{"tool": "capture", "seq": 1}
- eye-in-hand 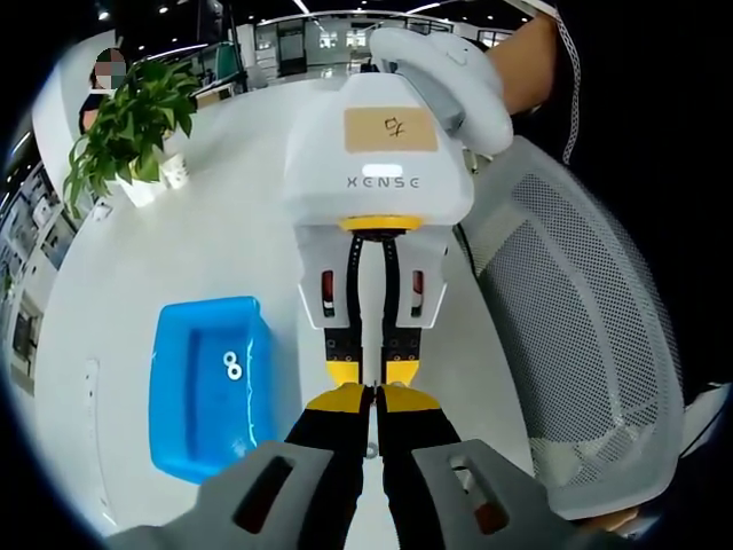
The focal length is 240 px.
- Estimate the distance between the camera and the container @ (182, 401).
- 0.165 metres.
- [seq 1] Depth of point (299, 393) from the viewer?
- Roughly 0.195 metres from the viewpoint.
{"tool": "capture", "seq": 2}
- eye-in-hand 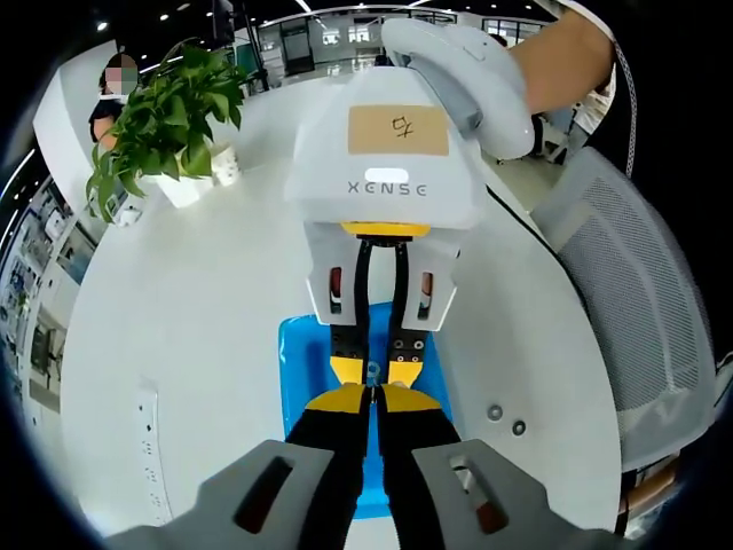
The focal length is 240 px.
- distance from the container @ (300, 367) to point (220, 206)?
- Looks like 0.352 metres.
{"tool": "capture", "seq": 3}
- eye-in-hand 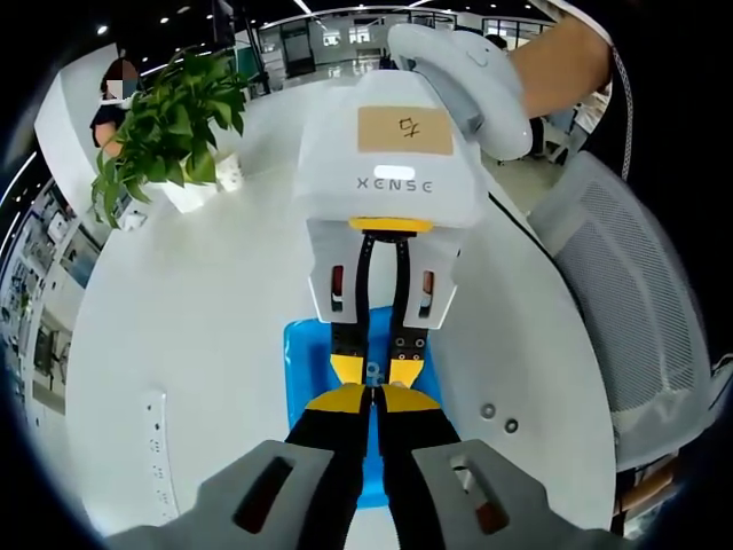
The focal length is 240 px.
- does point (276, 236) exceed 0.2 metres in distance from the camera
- yes
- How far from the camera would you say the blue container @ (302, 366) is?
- Estimated at 0.210 metres.
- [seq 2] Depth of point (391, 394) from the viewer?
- Looks like 0.100 metres.
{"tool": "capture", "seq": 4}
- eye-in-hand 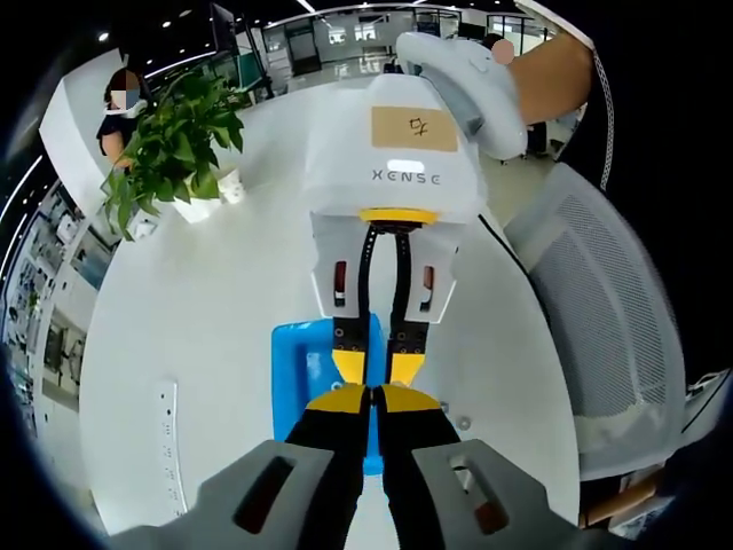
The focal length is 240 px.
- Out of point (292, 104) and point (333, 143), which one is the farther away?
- I'd go with point (292, 104).
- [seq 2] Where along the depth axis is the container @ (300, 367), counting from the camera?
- It's 0.198 metres away.
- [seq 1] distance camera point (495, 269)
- It's roughly 0.291 metres from the lens.
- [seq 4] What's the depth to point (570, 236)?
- Roughly 0.266 metres.
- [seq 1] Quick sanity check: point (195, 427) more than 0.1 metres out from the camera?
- yes
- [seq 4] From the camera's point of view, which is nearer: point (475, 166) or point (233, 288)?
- Point (475, 166) is closer to the camera.
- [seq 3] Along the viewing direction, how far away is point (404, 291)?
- I'd say 0.136 metres.
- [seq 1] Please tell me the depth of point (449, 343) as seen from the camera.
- 0.228 metres.
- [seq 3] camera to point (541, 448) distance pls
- 0.156 metres.
